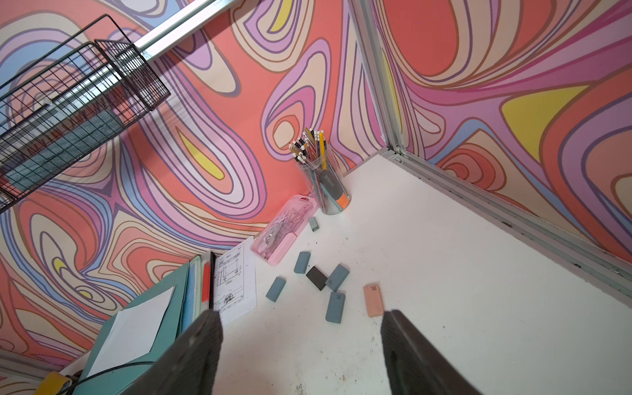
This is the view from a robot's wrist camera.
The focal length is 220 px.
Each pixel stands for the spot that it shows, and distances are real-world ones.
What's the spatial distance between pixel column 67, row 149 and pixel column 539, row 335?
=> 0.702 metres.
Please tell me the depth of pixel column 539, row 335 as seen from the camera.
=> 0.263 metres.
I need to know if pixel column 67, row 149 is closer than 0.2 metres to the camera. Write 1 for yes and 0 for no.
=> 0
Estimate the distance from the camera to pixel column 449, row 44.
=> 0.365 metres.
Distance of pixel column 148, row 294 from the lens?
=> 0.628 metres.
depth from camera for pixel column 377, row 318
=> 0.354 metres.
